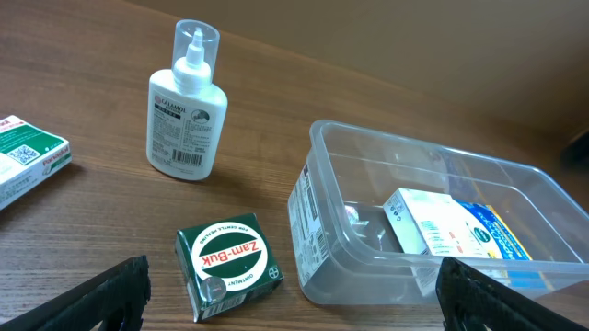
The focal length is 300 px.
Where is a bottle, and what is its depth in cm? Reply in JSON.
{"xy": [187, 101], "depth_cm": 22.5}
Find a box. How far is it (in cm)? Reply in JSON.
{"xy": [232, 272], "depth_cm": 21.0}
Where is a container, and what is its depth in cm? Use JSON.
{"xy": [364, 162], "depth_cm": 29.8}
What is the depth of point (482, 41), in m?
0.614
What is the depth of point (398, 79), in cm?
66.1
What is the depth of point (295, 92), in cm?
48.2
